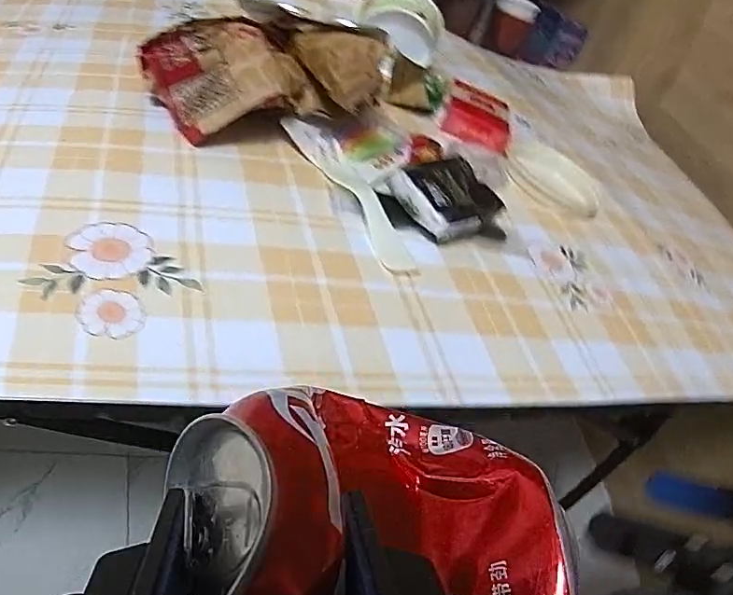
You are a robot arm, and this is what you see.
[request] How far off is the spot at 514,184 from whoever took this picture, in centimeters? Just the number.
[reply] 43.7
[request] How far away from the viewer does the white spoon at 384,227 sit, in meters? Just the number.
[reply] 0.315
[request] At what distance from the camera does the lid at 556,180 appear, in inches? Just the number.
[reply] 18.8
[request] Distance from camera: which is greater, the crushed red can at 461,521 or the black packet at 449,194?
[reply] black packet
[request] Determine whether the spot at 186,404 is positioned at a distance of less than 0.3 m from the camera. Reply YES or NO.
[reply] YES.
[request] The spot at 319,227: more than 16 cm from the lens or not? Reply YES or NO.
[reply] YES.
